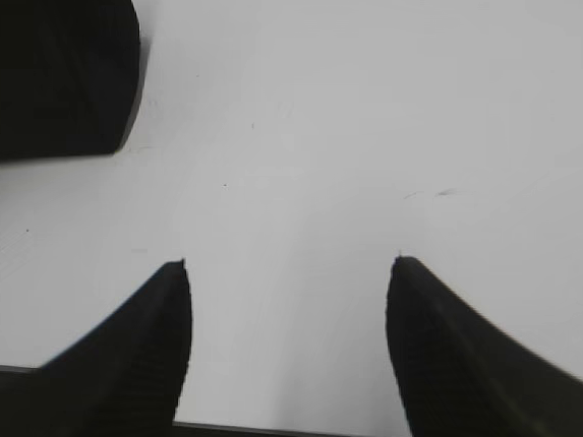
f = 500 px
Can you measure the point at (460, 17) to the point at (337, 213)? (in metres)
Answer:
0.276
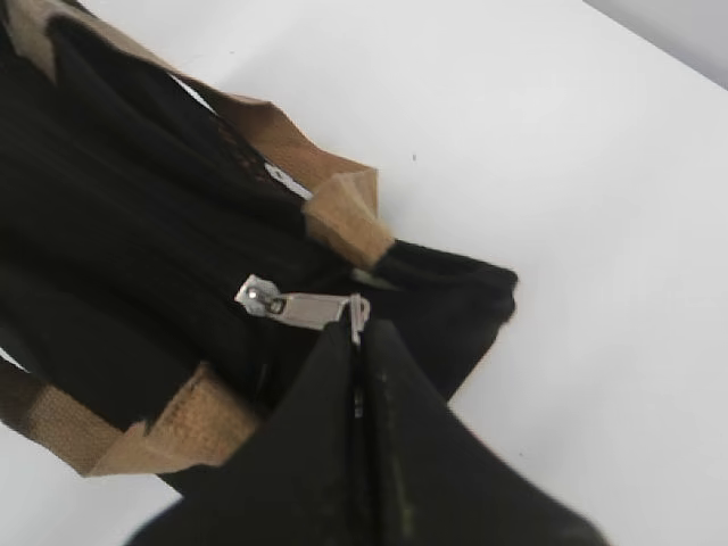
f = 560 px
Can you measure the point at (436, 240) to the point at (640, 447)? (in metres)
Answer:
0.159
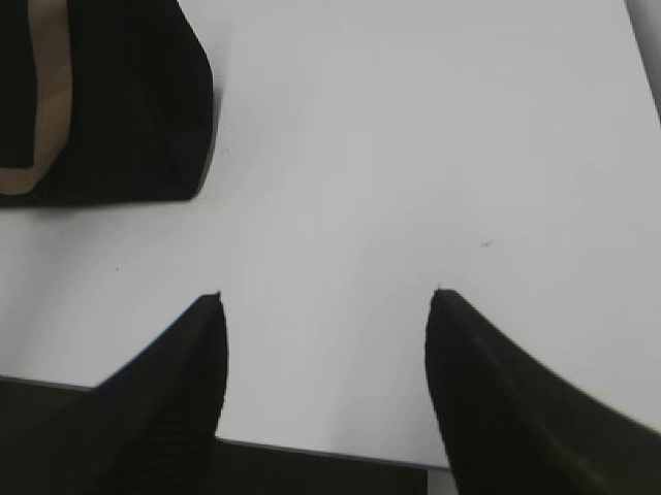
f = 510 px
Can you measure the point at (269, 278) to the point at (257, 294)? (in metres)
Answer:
0.017
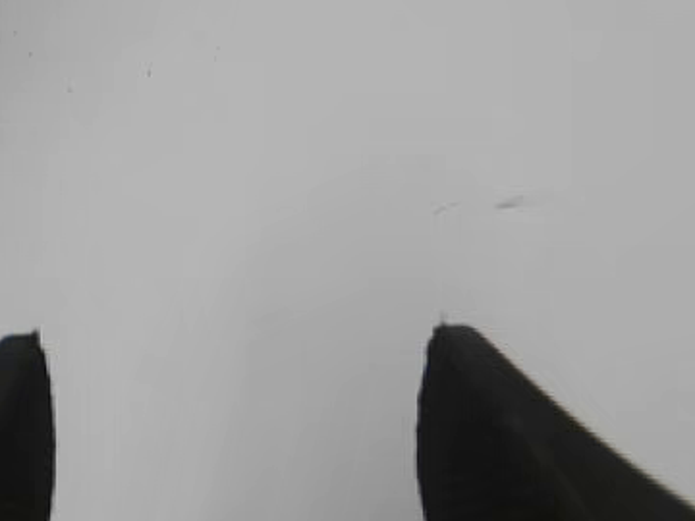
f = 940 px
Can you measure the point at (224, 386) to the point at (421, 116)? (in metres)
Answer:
0.156
